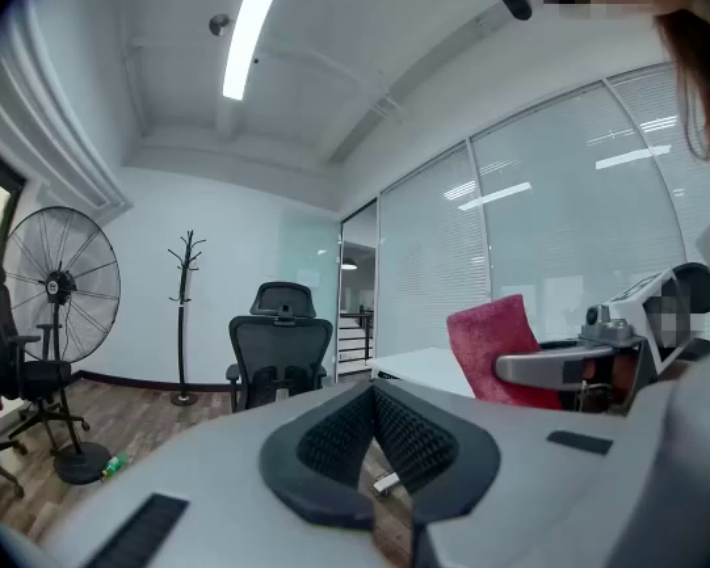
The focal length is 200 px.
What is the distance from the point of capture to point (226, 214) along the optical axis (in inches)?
83.20

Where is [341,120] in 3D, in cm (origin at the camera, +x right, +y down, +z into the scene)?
(-19.5, -207.2, 205.9)

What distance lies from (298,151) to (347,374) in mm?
3551

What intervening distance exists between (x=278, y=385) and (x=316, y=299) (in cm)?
166.9

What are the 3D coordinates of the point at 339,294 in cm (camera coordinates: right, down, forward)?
(-22.1, 14.8, 276.1)

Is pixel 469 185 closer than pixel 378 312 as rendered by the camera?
Yes

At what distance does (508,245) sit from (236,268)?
2580 mm

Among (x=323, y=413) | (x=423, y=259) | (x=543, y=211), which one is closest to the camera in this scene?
(x=323, y=413)

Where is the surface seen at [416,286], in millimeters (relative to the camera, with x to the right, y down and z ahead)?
(507, 24, 1577)

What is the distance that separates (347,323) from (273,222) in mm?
1866

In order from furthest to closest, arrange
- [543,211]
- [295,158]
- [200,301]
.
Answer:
[295,158]
[200,301]
[543,211]

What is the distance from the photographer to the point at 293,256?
2496 millimetres

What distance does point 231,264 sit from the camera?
2.120m

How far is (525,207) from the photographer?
2.880 feet

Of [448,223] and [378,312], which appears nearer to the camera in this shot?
[448,223]

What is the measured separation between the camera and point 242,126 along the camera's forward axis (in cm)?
216.9

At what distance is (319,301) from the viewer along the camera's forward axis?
8.603 feet

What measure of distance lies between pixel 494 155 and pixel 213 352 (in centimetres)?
317.6

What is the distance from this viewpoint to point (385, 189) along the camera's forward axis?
2001mm

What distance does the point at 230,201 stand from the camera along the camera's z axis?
214.7cm

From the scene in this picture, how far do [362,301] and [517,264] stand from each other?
2.232 meters

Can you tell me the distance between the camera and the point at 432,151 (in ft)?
4.849

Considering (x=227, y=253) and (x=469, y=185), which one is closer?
(x=469, y=185)
